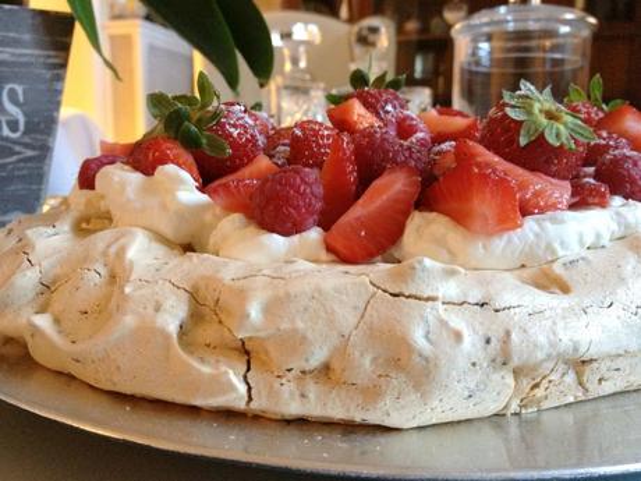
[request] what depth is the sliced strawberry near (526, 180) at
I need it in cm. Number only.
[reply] 36.4
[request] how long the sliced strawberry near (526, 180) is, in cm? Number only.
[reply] 4.0
